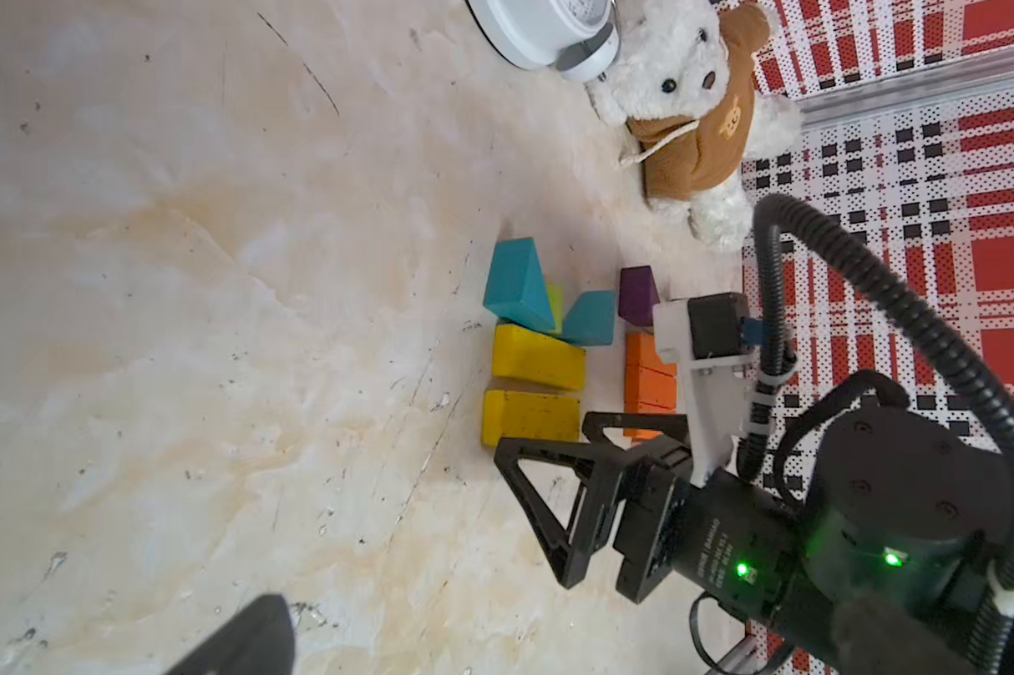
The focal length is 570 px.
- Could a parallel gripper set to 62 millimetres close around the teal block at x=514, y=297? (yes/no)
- Yes
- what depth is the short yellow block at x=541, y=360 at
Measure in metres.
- The short yellow block at x=541, y=360 sits about 0.368 metres away.
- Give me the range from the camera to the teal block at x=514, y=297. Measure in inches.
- Around 13.2 inches.
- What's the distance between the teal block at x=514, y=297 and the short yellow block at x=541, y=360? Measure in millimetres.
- Estimated: 53 millimetres.
